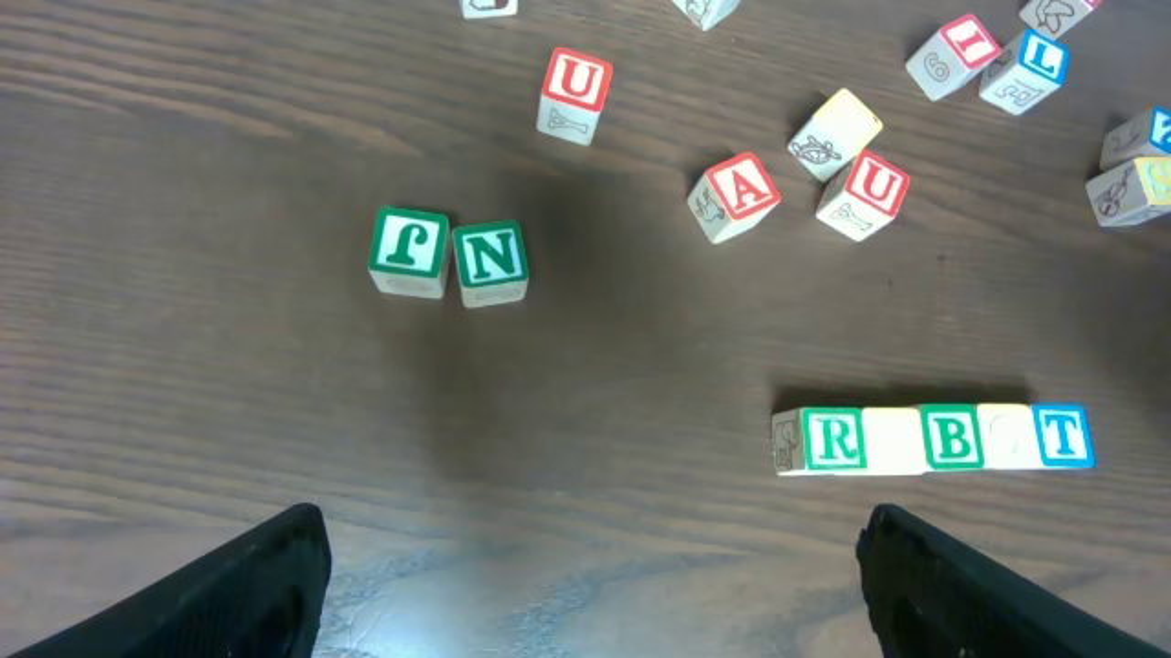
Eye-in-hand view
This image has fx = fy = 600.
- Looking at the gripper camera image, is the green cube at column 489, row 244 narrower than 60 mm?
- Yes
- Toward which side of the frame must the block at column 844, row 127 be moved to get to the green cube at column 489, row 244? Say left or right.
- Left
- Does the green cube at column 489, row 244 need to move down or up in the image so that it reaches the block at column 844, row 127?
- Up
